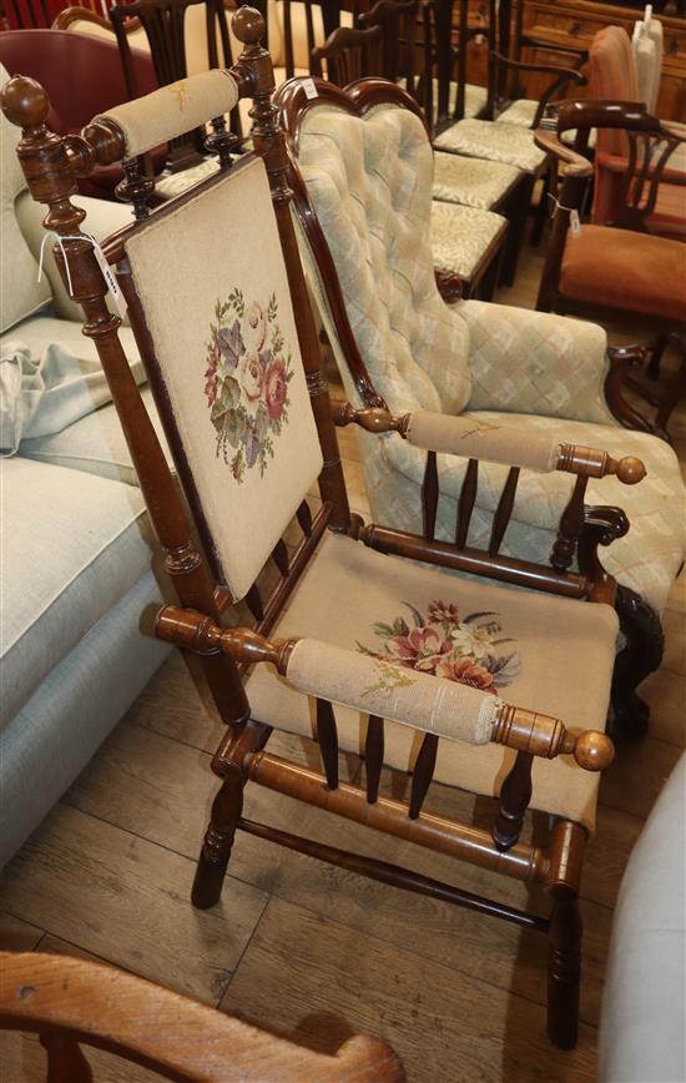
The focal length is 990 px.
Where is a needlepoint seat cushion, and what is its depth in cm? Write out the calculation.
Position in the image: (452, 649)
Opposite edges: (287, 609), (606, 711)
Size in the image = √((606 - 287)² + (711 - 609)²) = 335 px
Physical size ≈ 42.3 cm
Depth = focal length · physical size / size in the image = 990 · 42.3 / 335 = 125.0 cm
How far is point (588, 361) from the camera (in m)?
1.628
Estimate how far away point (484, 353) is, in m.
1.665
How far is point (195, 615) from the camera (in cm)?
102.0
